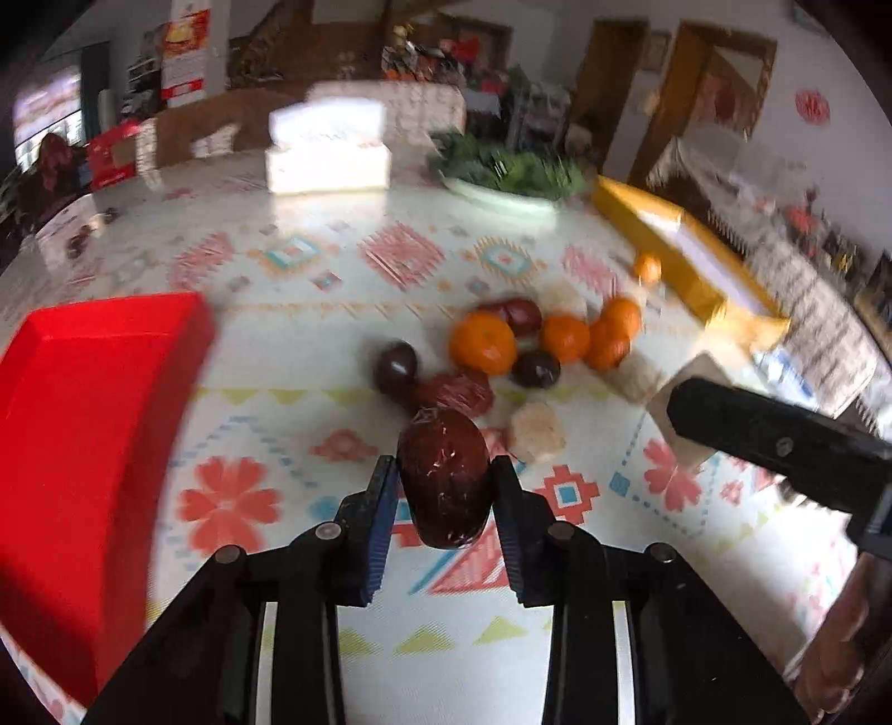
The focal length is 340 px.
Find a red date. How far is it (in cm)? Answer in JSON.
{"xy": [442, 474], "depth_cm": 10.2}
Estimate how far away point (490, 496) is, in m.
0.11
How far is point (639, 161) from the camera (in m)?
2.04
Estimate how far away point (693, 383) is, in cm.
8.1
